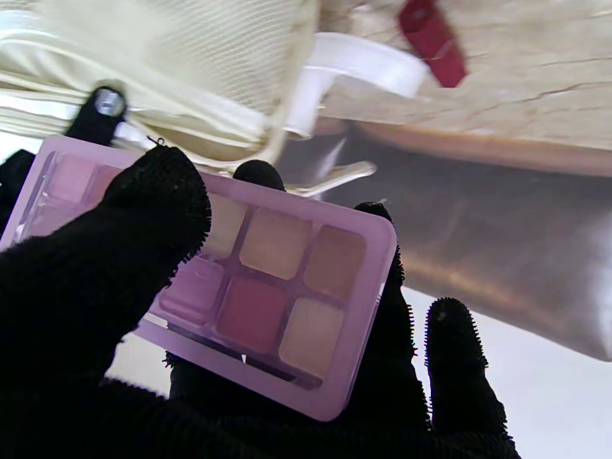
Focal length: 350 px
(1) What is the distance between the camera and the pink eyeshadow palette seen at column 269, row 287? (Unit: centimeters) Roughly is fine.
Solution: 10 centimeters
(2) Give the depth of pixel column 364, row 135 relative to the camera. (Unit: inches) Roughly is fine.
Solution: 21 inches
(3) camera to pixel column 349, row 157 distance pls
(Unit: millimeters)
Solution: 552 millimeters
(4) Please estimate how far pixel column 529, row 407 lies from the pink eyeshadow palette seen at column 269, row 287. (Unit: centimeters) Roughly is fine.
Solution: 42 centimeters
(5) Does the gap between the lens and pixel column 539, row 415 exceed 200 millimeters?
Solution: yes
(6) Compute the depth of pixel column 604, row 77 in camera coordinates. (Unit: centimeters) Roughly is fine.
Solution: 23 centimeters
